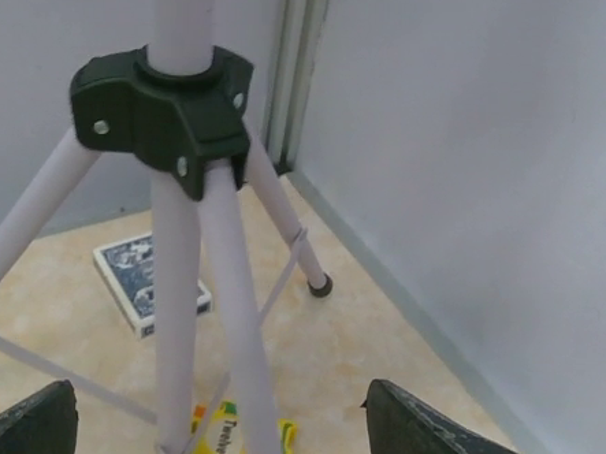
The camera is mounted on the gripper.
To carry the tripod leg at (69, 162) over to the silver tripod at (178, 73), should the arm head toward the left side of the frame?
[A] yes
[B] no
B

If the silver tripod at (178, 73) and the tripod leg at (69, 162) were both pushed rightward across the camera's view, which of the tripod leg at (69, 162) or the silver tripod at (178, 73) would be in the lead?
[A] the tripod leg
[B] the silver tripod
B

If each object's y is its pixel distance from the top edge of the image, which is farther from zero, the tripod leg at (69, 162) or the silver tripod at (178, 73)?
[A] the tripod leg
[B] the silver tripod
A

Scanning the photo from top to bottom, which of the silver tripod at (178, 73) or the tripod leg at (69, 162) would you reach last?
[A] the tripod leg
[B] the silver tripod
A

